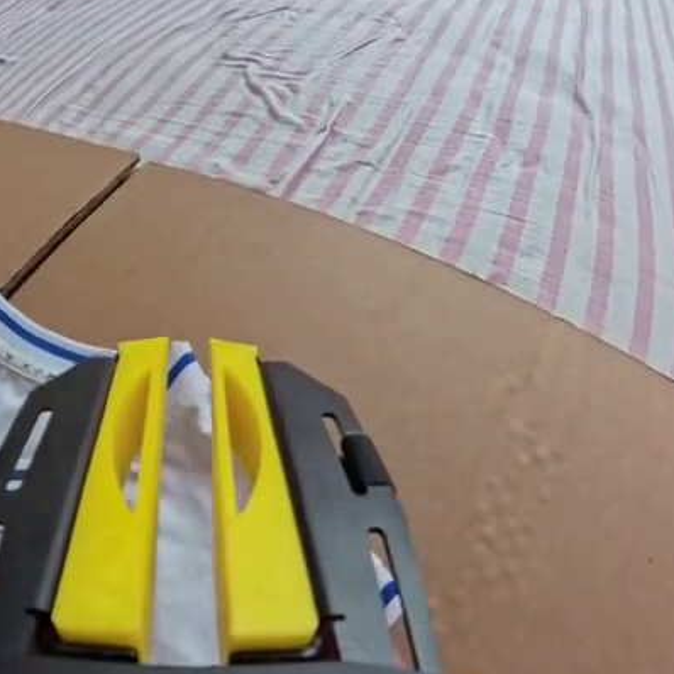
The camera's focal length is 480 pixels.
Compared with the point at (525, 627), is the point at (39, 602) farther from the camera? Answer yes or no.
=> No
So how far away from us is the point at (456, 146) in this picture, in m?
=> 0.444 meters
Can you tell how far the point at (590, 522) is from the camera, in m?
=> 0.244 meters
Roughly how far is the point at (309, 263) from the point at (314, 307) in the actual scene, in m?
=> 0.036 meters
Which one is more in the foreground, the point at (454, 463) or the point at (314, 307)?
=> The point at (454, 463)
